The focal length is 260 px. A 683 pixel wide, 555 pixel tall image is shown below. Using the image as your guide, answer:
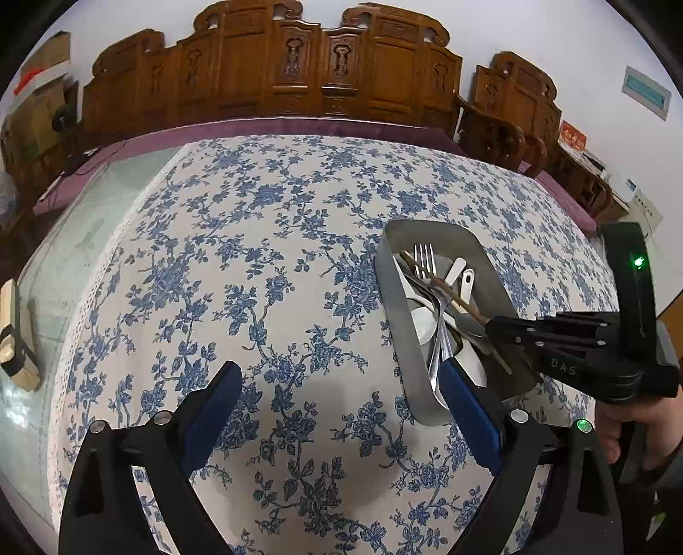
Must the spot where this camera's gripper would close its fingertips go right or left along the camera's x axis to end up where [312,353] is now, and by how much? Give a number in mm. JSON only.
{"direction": "left", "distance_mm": 26}

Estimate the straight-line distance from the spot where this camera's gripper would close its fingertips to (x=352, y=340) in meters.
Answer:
0.12

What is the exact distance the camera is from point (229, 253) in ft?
0.97

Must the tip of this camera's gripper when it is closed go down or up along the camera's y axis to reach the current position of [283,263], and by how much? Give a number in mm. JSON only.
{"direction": "up", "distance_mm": 65}

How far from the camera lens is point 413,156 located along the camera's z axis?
0.54 m

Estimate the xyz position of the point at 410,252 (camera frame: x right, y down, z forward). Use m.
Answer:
(0.086, -0.047, 0.321)

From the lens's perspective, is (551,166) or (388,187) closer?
(388,187)

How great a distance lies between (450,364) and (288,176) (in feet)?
1.34

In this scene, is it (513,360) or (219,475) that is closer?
(219,475)

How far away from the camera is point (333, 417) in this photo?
200 mm

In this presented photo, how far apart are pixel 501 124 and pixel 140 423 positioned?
3.917 feet

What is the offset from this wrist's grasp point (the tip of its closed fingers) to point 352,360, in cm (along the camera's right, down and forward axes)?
(1.0, 2.9, 10.3)

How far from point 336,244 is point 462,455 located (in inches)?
10.68

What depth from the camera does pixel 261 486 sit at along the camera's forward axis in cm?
15.5

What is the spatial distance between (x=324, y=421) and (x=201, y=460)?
0.14m

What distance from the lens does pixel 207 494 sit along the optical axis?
5.55 inches

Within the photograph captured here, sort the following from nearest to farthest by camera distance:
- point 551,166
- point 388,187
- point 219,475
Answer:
point 219,475 → point 388,187 → point 551,166

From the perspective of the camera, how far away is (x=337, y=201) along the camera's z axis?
0.38m

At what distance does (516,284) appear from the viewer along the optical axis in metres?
0.33

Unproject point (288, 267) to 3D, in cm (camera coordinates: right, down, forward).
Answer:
(-6.0, -2.5, 29.2)

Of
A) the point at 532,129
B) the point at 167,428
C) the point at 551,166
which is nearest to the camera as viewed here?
the point at 167,428

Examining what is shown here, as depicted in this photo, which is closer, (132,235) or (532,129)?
(132,235)

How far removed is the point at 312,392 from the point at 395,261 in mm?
138

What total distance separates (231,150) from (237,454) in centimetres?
55.0

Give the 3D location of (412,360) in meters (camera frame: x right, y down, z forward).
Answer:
(0.058, 0.058, 0.206)

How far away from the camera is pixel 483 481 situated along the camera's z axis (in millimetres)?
166

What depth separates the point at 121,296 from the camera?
0.23m
